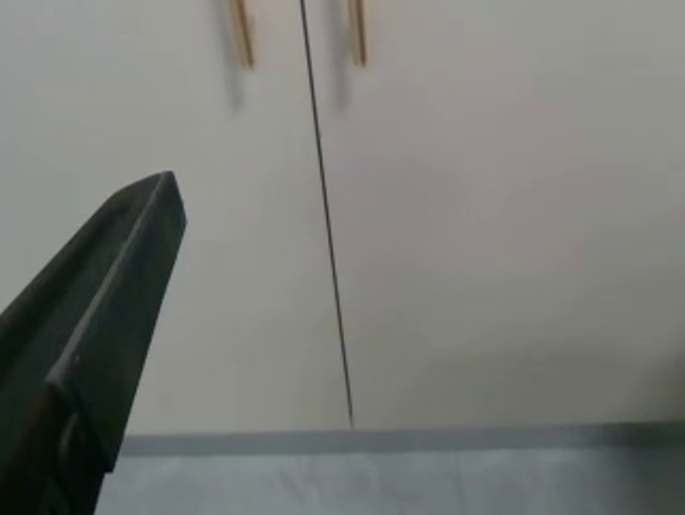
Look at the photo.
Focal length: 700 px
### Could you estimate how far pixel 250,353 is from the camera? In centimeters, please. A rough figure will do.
71

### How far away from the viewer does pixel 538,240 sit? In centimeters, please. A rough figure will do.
60

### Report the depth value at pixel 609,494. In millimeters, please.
795

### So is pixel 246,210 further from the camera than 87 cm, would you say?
Nope

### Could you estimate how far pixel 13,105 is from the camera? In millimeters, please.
543

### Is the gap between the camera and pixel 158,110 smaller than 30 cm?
Nope

